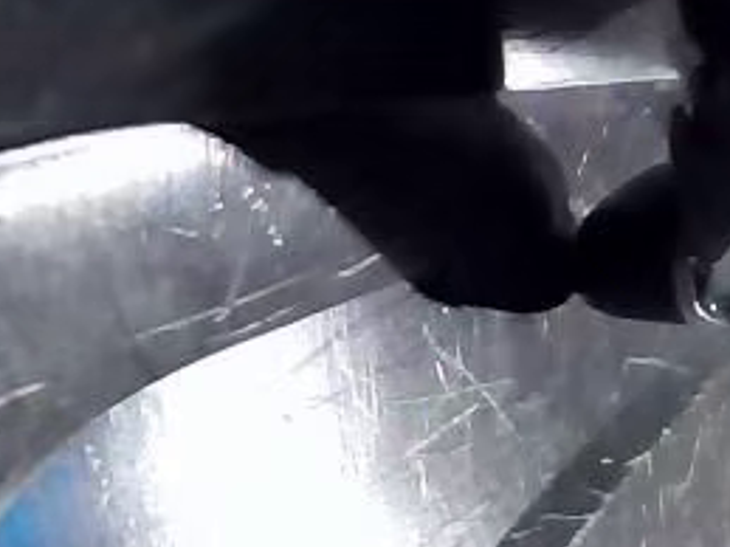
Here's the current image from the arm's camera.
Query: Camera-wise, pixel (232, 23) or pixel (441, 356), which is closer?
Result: Pixel (232, 23).
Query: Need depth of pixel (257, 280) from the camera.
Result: Approx. 8.8 centimetres.
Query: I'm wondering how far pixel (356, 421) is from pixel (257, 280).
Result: Approx. 1.9 centimetres.
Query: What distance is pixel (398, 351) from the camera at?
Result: Approx. 9.8 centimetres.
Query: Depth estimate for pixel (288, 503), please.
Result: Approx. 8.7 centimetres.
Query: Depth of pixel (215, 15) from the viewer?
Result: Approx. 8.1 centimetres.
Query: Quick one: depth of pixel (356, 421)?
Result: Approx. 9.3 centimetres.
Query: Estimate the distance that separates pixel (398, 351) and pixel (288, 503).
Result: Approx. 2.2 centimetres.
